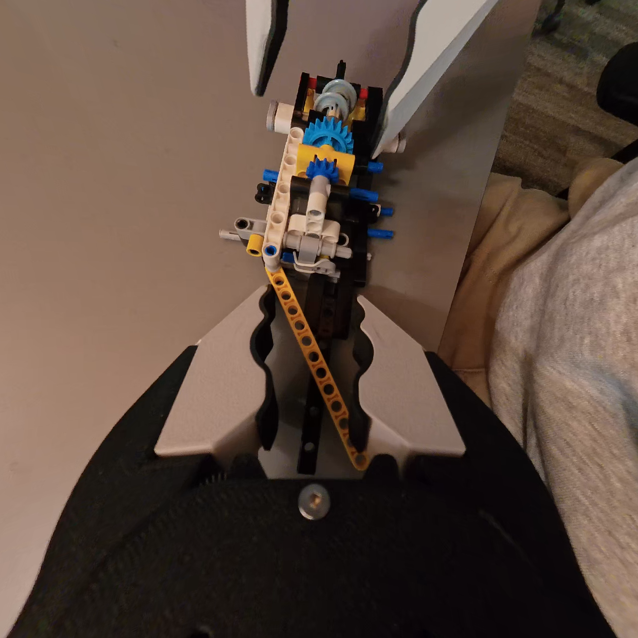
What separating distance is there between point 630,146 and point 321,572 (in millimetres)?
847

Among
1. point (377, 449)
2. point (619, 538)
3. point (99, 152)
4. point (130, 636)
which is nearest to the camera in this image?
point (130, 636)

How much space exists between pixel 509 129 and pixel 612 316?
1478 millimetres

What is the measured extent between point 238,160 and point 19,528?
0.703 ft

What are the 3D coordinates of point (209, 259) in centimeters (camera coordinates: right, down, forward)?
(-6.3, -3.4, 15.4)

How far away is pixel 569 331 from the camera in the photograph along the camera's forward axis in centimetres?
11.3

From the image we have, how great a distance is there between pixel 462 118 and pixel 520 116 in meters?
1.427

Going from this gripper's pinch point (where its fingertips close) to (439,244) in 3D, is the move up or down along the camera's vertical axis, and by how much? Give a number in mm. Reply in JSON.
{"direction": "up", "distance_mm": 34}

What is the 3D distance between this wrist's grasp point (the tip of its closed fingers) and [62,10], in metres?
0.258

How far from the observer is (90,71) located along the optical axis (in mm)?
171

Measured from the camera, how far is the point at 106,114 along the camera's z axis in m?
0.166

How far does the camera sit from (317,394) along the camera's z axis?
12.9cm

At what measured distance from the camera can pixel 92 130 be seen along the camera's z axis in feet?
0.533

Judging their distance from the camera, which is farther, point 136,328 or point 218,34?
point 218,34

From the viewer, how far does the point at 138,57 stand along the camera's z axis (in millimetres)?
177

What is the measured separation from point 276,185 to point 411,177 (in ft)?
0.350

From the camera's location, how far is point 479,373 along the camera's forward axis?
0.577 feet

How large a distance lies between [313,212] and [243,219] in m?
0.040

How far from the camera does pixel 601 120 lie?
3.948ft

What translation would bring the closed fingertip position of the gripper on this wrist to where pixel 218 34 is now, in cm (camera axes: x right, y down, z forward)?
(-7.1, -18.6, 3.6)

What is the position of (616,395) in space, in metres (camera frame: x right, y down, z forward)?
(0.111, 0.029, 0.100)

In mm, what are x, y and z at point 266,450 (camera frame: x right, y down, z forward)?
(-25, 64, 129)

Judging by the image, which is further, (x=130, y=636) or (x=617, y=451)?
(x=617, y=451)

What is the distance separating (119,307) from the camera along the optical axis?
0.142 m

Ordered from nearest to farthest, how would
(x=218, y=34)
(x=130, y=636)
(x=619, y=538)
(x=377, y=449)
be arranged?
(x=130, y=636)
(x=377, y=449)
(x=619, y=538)
(x=218, y=34)

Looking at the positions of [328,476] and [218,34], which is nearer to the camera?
[328,476]

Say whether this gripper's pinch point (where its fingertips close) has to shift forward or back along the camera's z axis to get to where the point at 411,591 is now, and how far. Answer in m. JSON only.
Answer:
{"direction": "back", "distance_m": 0.113}
